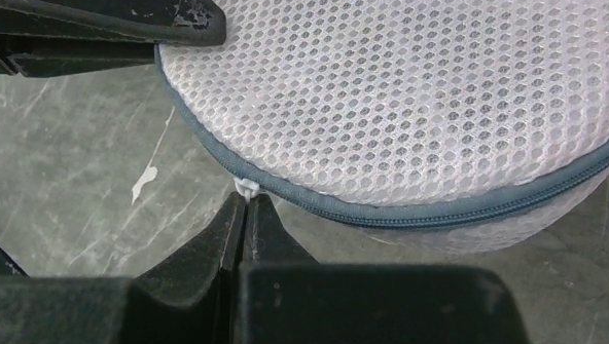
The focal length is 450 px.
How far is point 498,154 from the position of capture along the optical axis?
11.3 cm

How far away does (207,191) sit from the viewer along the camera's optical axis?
305 millimetres

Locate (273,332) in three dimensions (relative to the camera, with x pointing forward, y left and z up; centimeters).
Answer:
(3.1, 0.2, -1.1)

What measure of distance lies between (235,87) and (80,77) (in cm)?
32.4

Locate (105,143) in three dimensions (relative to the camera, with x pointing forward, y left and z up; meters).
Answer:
(0.362, 0.168, 0.024)

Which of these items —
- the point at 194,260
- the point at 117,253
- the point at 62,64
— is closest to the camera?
the point at 194,260

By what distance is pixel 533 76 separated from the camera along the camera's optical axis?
116mm

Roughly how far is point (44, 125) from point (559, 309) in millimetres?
427

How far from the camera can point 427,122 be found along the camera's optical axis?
0.397 ft

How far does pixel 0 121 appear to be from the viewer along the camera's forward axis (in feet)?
1.464

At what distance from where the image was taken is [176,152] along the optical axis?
0.325 meters

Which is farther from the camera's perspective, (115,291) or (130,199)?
(130,199)

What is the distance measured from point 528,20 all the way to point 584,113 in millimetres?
29

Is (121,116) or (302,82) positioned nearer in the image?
(302,82)

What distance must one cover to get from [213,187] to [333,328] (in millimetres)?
279

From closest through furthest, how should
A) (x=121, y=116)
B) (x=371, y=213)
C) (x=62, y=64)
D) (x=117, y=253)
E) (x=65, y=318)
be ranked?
1. (x=65, y=318)
2. (x=371, y=213)
3. (x=62, y=64)
4. (x=117, y=253)
5. (x=121, y=116)

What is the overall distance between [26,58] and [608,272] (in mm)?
248

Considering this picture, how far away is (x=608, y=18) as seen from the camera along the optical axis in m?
0.115

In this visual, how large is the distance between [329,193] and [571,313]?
0.145 m

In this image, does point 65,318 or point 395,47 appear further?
point 395,47

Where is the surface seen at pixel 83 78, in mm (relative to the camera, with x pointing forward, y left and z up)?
(396, 206, 87)

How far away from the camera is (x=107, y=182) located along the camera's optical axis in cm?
35.1

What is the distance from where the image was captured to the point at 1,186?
0.419 meters
